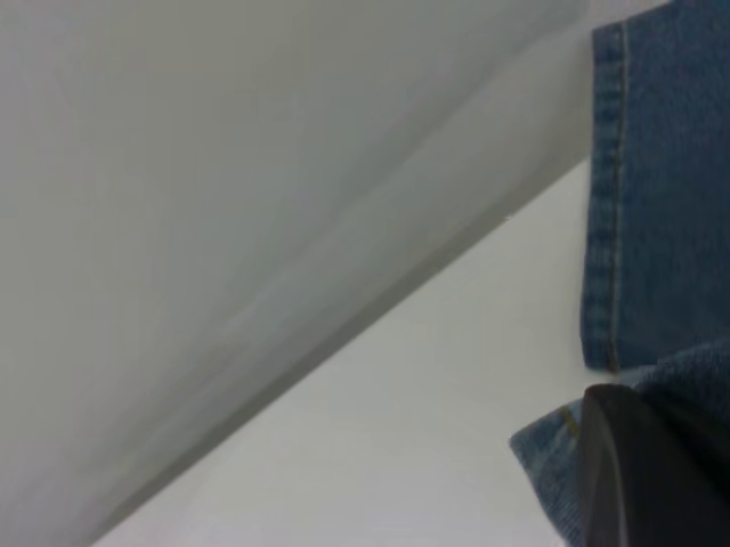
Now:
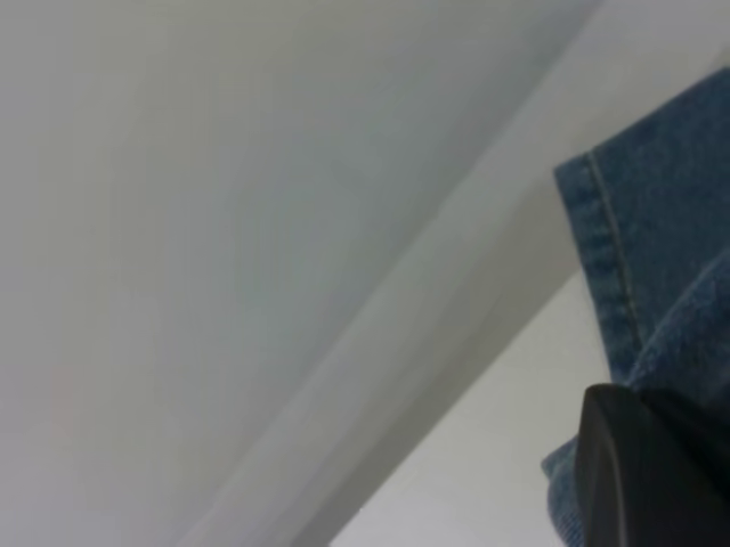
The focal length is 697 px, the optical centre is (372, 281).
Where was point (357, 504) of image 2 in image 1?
[398, 302]
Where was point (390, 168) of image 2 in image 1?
[478, 30]
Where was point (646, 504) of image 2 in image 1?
on the gripper
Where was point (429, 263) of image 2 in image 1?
[493, 121]
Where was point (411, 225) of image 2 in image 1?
[483, 86]
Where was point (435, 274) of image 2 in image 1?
[496, 130]
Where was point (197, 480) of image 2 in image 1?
[258, 273]
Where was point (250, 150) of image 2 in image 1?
out of view
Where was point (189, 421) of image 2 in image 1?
[262, 221]
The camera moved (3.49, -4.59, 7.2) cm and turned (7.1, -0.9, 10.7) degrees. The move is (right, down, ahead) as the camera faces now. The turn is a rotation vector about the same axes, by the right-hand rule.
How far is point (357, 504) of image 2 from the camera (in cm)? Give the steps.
Same point in image 1: (398, 302)
Lens distortion: small
Corrected for the turn = (398, 302) rotated by (-7.1, 0.9, -10.7) degrees = (421, 382)
Parallax in y = 382 - 504 = -122 px
Pixels from centre = 382 - 281 = 101 px
Depth = (focal length × move down - pixels from centre × move ahead) / parallax = (697 × (-4.59) - 101 × 7.2) / (-122) = (-3199.23 - 727.2) / (-122) = -3926.43 / (-122) = 32.2 cm
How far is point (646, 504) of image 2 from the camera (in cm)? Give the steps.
Same point in image 1: it moves with the camera, so can't triangulate
Depth by eye ≈ 8.8 cm
